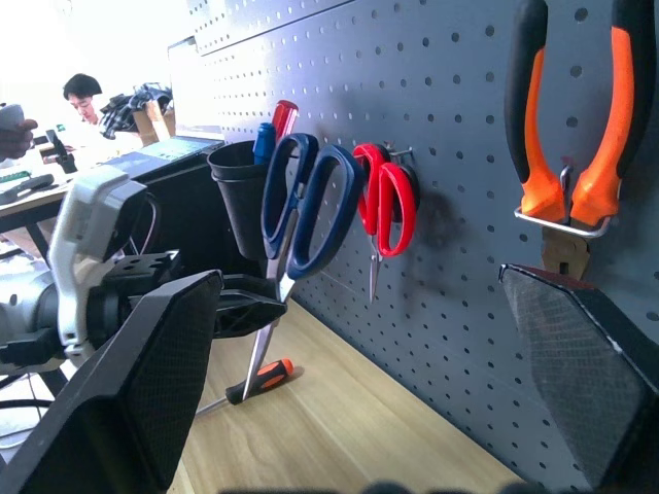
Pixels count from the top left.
**Question:** How far away from the viewer does the spot at [250, 442] sit (millimetres)? Format: JSON
**Answer:** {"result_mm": 429}

**Question:** Estimate how far the spot at [250, 442] lies from the spot at [577, 314] in the physical scene. In millimetres, please. Format: JSON
**Answer:** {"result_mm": 424}

**Question:** How far does the camera sit from the spot at [544, 288] (millimetres)? Format: JSON
**Answer:** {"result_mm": 86}

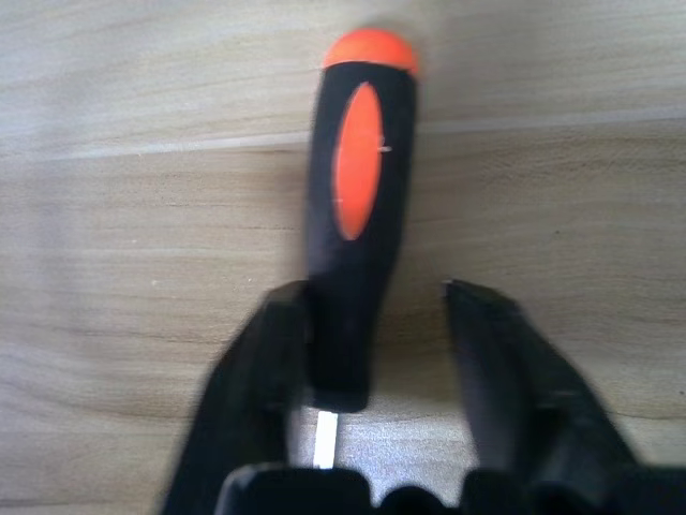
**Question:** How far away from the viewer does the slim screwdriver seen at [354, 216] sit (millimetres)? Format: JSON
**Answer:** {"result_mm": 102}

**Question:** Estimate how far the slim screwdriver seen at [354, 216] lies from the spot at [629, 208] in the physical scene. In millimetres, please. Format: JSON
**Answer:** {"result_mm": 73}

**Question:** How far does the camera sit from the spot at [450, 457] (millimetres)? Format: JSON
**Answer:** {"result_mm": 113}

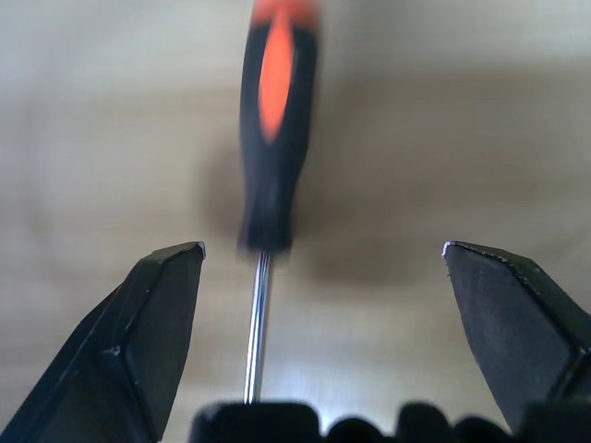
**Question:** How far away from the viewer does the handle seen at [275, 120] sit (millimetres)? Format: JSON
**Answer:** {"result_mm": 127}

**Question:** Estimate how far the spot at [146, 412] lies from the spot at [343, 312] in the physical scene. In millimetres, please. Format: JSON
**Answer:** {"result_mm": 87}

**Question:** How far does the camera sit from the spot at [315, 47] (millimetres)? Format: JSON
**Answer:** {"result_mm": 127}

